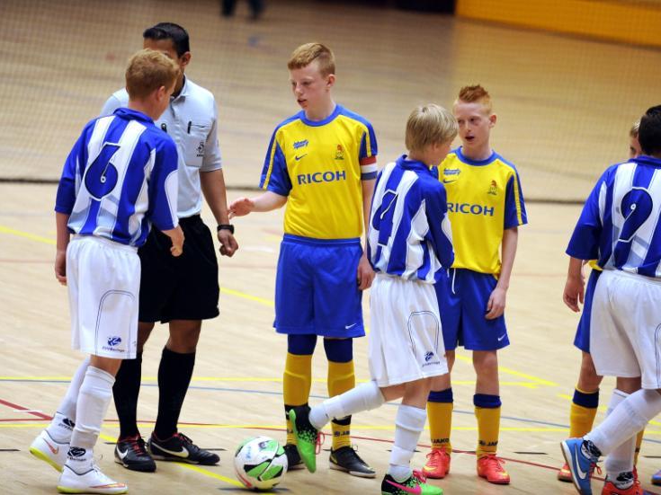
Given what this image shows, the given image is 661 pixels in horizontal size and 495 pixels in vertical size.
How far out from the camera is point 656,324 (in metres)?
11.1

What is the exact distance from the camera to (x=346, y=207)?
11891 mm

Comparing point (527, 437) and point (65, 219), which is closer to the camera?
point (65, 219)

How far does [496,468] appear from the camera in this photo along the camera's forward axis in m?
12.0

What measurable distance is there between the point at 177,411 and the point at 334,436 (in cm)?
78

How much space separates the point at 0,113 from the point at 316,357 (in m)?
22.2

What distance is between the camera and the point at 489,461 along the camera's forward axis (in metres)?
12.1

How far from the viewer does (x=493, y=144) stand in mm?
41099

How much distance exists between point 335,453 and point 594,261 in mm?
1704

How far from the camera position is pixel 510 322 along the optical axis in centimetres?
1949

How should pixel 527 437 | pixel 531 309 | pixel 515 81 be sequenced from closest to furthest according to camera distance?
pixel 527 437 → pixel 531 309 → pixel 515 81

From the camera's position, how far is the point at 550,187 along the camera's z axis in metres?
34.4

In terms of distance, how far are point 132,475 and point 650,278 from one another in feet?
8.23

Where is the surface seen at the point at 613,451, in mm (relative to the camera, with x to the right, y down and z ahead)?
(1320, 951, 11518)

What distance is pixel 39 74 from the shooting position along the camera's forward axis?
160 ft

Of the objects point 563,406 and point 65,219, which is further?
point 563,406

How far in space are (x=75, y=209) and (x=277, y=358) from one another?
6.10m

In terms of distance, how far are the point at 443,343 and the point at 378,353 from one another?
57 cm

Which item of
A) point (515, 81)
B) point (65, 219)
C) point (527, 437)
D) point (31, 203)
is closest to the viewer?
point (65, 219)

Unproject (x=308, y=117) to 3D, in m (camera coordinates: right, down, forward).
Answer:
(-0.11, -0.64, 12.05)

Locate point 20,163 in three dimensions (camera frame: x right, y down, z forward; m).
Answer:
(-3.79, -1.02, 30.15)

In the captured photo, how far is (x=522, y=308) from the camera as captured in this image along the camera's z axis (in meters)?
20.6

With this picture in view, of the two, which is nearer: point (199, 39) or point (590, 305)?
point (590, 305)
